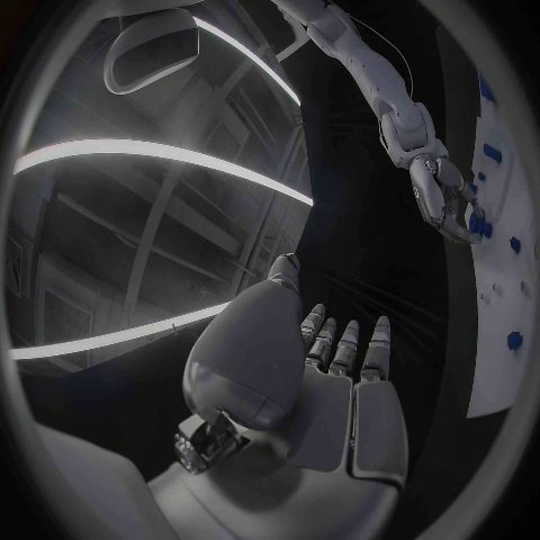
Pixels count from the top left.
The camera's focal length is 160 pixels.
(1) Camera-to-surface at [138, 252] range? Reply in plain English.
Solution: Looks like 1.40 m.
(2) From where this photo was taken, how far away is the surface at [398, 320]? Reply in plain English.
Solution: It's about 0.77 m away.
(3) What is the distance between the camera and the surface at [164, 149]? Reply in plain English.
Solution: It's roughly 0.97 m from the lens.
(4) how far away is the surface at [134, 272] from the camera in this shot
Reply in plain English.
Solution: 1.41 m or so.
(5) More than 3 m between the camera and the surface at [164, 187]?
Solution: No
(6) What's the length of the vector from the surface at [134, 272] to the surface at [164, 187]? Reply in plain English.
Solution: About 0.91 m.
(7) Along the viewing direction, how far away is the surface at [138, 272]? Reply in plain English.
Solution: 1.44 m or so.
